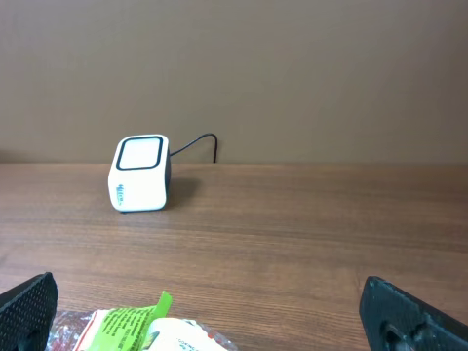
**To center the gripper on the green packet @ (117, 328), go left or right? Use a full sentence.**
Relative to the end effector, the green packet @ (117, 328) falls on the left.

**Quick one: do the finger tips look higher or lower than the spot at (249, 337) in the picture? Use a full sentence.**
The finger tips are higher in the picture.

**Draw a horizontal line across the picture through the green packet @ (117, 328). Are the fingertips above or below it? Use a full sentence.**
In the picture, the fingertips are above the green packet @ (117, 328).

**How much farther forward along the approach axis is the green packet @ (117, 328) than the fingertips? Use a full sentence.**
Looking down the gripper's axis, the fingertips are behind the green packet @ (117, 328) by 0.11 m.

